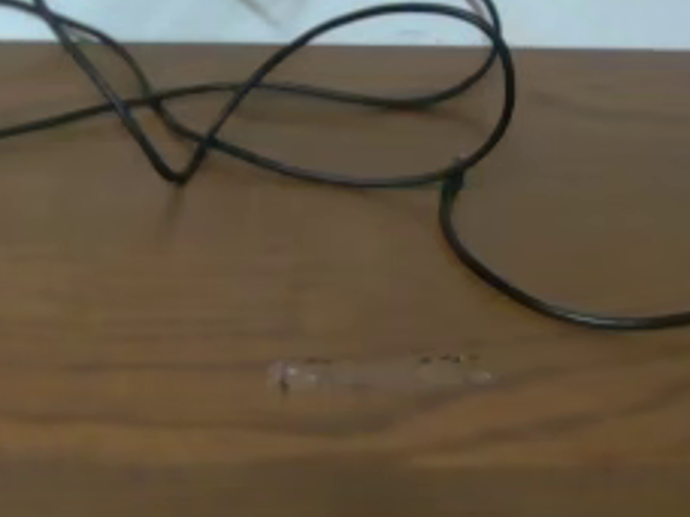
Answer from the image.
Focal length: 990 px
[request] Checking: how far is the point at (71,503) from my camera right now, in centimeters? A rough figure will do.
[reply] 31 cm.
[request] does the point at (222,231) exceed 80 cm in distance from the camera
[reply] no
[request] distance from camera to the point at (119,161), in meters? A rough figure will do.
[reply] 0.48 m from the camera.
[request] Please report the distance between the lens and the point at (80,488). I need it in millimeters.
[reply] The depth is 313 mm.
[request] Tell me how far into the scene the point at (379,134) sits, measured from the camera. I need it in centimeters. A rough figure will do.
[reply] About 52 cm.
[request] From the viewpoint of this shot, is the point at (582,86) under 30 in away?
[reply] yes
